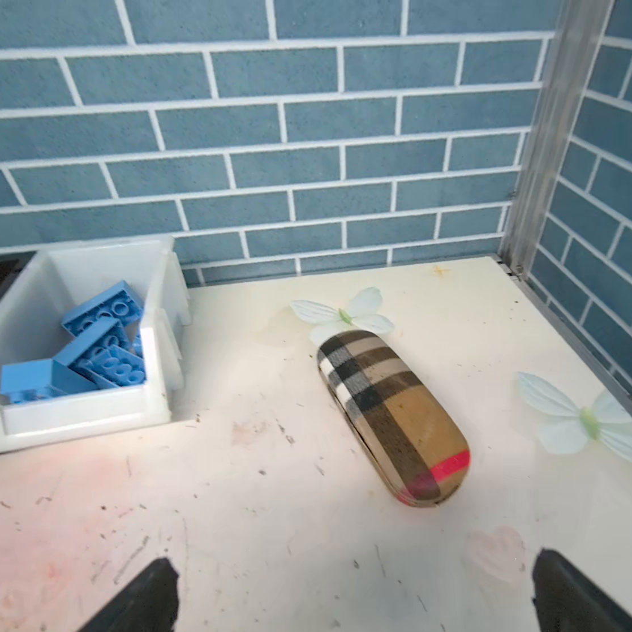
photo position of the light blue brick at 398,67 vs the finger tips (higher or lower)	Higher
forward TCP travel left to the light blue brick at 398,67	40.3 centimeters
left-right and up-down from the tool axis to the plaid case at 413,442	4.5 centimeters to the right; 8.0 centimeters down
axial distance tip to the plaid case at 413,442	14.5 centimeters
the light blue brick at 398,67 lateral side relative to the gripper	Right
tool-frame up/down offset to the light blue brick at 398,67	15.6 centimeters up
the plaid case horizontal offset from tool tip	4.5 centimeters to the right
